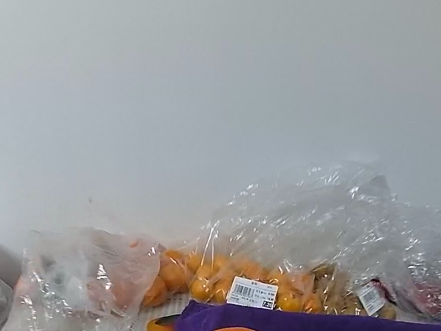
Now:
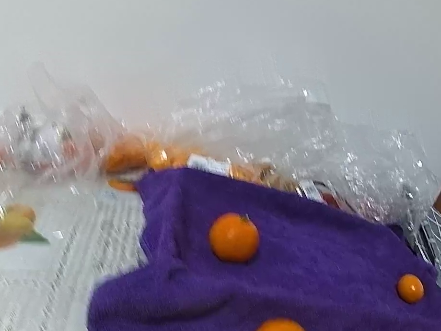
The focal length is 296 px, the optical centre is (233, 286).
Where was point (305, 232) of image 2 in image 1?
out of view
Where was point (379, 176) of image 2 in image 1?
out of view
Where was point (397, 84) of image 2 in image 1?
out of view
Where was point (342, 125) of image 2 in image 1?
[400, 207]
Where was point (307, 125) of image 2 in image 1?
[361, 212]
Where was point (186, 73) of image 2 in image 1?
[216, 171]
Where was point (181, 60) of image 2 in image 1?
[207, 157]
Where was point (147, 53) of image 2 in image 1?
[168, 155]
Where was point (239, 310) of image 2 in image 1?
out of view
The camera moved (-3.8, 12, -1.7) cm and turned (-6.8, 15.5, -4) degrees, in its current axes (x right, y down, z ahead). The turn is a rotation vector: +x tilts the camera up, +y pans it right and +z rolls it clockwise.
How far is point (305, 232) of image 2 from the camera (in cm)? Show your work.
In image 1: out of view, so can't triangulate
Estimated depth ≈ 36.2 cm
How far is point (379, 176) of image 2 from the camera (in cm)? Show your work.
In image 1: out of view, so can't triangulate
Estimated depth ≈ 42.0 cm
